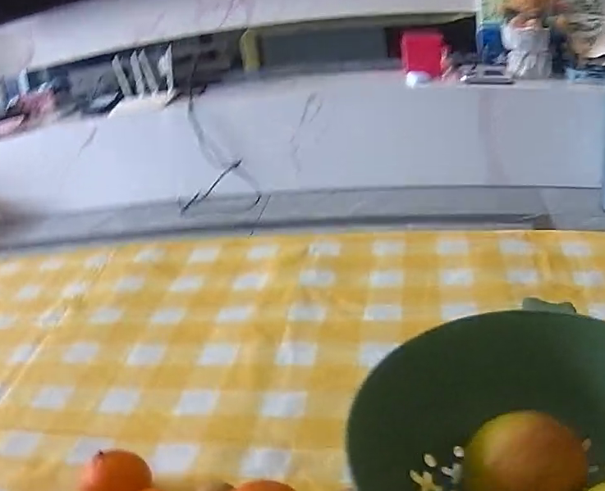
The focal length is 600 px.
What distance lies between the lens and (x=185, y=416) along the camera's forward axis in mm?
407

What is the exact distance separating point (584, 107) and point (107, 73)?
153.4 centimetres

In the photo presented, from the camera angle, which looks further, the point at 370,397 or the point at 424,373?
the point at 424,373

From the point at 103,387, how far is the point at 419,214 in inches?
50.26

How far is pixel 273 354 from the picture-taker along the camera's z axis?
0.460 metres

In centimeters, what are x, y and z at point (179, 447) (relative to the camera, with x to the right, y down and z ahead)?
(-8.1, 13.0, 38.0)

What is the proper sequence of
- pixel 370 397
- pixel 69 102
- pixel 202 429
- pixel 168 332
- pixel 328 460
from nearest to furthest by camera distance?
pixel 370 397 → pixel 328 460 → pixel 202 429 → pixel 168 332 → pixel 69 102

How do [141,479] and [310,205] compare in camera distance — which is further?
[310,205]

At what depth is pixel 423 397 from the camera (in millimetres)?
324

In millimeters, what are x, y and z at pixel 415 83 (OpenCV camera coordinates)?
(318, -470, 1694)

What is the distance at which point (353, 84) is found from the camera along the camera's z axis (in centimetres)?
175.8

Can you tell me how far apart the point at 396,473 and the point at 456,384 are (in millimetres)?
62

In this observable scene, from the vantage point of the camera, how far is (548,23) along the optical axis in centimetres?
166.6

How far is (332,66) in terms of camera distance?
76.56 inches

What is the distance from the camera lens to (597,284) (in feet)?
1.621

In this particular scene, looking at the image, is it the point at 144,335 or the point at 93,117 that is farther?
the point at 93,117

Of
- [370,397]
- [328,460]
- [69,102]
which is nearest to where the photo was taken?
[370,397]

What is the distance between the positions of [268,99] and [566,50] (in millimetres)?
912

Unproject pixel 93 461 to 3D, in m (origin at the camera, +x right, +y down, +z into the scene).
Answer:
(-0.122, 0.123, 0.327)

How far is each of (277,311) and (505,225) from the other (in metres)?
1.148

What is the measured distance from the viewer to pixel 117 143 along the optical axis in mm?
1855

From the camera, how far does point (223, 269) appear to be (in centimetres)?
59.5

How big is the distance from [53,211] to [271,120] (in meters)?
0.820
